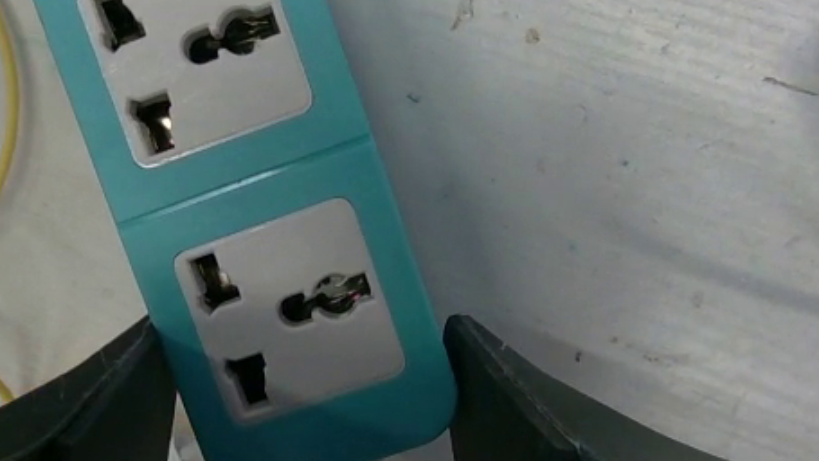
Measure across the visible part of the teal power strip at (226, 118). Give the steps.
Physical size ≈ 4.7 cm
Edge pixels: (96, 167), (349, 73)
Size in the image = √((349 - 96)² + (167 - 73)²) = 270 px
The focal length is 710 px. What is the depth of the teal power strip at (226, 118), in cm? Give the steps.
Distance = focal length × physical size / size in the image = 710 × 4.7 / 270 = 12.4 cm
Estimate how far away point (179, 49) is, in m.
0.121
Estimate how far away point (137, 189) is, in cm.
12.4
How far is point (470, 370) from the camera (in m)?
0.121
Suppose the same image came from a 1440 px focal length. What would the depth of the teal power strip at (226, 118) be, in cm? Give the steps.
Distance = focal length × physical size / size in the image = 1440 × 4.7 / 270 = 25.1 cm
